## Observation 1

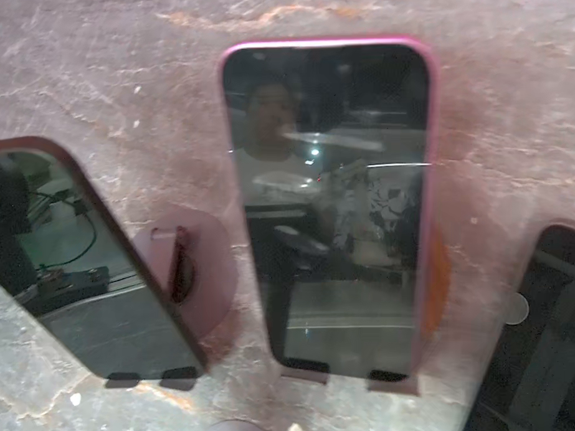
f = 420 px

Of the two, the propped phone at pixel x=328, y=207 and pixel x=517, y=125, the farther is pixel x=517, y=125.
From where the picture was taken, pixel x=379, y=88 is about 129 millimetres away.
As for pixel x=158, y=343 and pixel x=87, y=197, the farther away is pixel x=158, y=343.
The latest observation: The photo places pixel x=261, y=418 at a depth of 232 millimetres.
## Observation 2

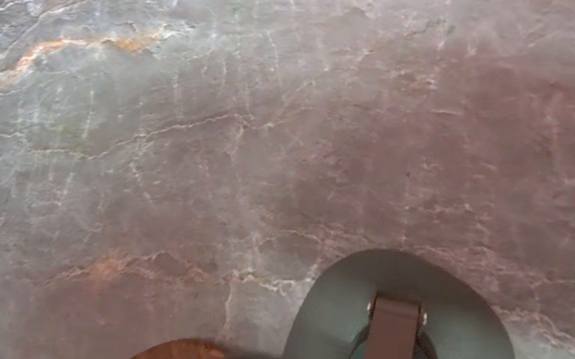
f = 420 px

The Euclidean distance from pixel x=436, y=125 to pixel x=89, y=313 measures 167 millimetres.
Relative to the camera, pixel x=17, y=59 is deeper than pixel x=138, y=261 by 41 millimetres.
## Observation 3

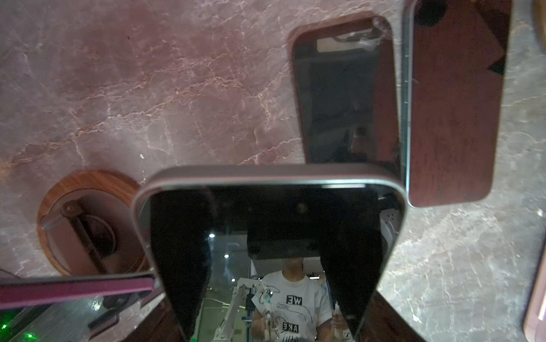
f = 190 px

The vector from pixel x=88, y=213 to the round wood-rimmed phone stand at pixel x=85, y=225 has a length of 8 millimetres.
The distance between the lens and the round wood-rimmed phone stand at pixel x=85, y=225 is 142 millimetres.
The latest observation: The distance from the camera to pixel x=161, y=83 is 143 millimetres.
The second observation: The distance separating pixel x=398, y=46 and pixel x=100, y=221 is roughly 151 millimetres.
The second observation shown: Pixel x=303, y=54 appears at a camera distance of 184 millimetres.
